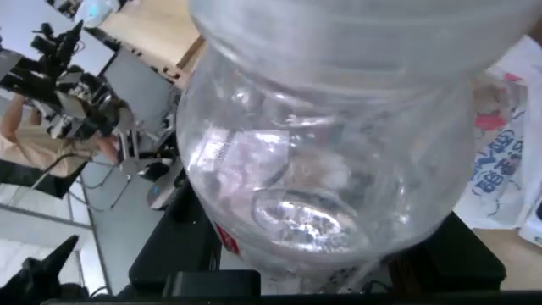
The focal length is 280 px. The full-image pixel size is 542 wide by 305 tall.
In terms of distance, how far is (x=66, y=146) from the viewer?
175.8cm
